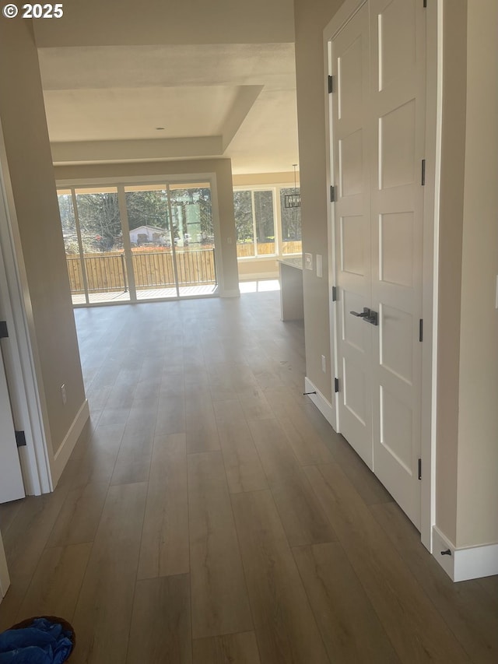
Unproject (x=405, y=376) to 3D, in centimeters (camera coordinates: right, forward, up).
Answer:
(68, 209, -19)

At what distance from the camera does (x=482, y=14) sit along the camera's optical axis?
1439 mm

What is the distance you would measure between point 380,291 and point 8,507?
2204 millimetres

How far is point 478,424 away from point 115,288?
28.2 feet

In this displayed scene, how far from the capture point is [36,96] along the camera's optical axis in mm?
3143

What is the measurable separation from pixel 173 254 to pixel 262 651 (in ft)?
27.7

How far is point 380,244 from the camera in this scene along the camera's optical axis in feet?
7.35

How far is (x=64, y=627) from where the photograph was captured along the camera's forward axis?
1.68 meters

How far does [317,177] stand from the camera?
3.15 m

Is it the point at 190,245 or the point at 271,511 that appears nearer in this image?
the point at 271,511

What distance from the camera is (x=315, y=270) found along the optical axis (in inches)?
132

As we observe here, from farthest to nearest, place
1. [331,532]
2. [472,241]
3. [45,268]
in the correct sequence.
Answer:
1. [45,268]
2. [331,532]
3. [472,241]

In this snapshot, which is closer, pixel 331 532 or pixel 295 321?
pixel 331 532

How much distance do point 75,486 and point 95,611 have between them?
103 cm

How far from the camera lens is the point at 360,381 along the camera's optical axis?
8.80 ft

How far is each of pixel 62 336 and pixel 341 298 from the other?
186 centimetres

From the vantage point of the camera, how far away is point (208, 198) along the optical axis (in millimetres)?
9328

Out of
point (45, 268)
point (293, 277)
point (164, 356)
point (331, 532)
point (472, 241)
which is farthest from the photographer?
point (293, 277)

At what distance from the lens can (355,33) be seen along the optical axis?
2.33 meters

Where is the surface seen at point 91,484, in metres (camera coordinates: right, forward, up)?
(-0.89, 2.72, -0.86)

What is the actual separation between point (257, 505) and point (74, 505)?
964 mm

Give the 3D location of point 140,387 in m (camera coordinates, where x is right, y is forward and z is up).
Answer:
(-0.99, 4.37, -0.50)

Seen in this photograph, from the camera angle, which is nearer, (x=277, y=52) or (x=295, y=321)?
(x=277, y=52)
